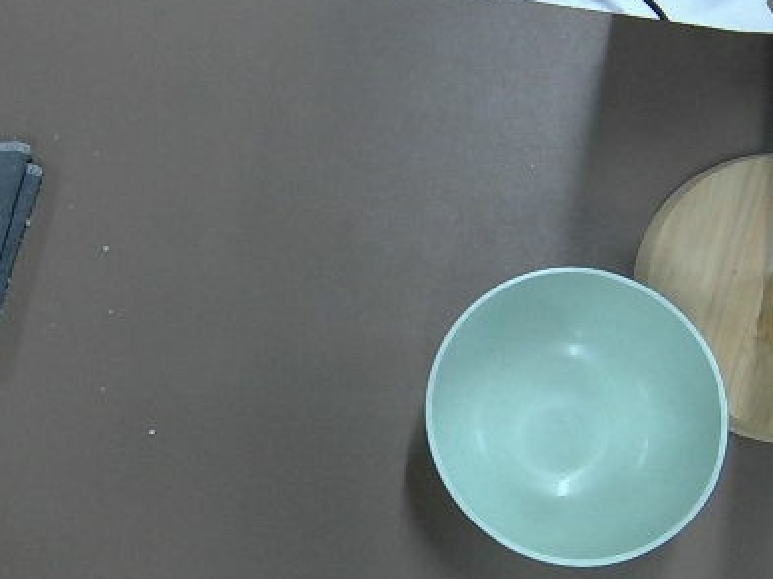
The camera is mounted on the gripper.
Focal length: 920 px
Side to side, the width of the green bowl at (577, 409) is about 13.2 centimeters.
